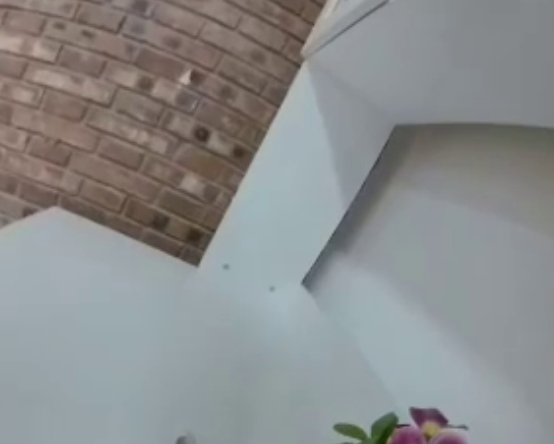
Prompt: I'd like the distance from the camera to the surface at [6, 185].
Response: roughly 59.1 centimetres

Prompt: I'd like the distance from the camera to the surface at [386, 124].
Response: roughly 70.5 centimetres

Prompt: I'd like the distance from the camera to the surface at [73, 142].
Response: roughly 63.7 centimetres

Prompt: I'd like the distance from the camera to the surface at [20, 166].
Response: roughly 59.8 centimetres

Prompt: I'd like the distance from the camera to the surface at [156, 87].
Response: roughly 67.9 centimetres

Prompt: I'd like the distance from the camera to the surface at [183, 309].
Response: roughly 42.4 centimetres

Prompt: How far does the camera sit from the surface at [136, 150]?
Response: roughly 69.1 centimetres

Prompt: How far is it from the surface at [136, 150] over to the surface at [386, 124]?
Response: roughly 56.8 centimetres

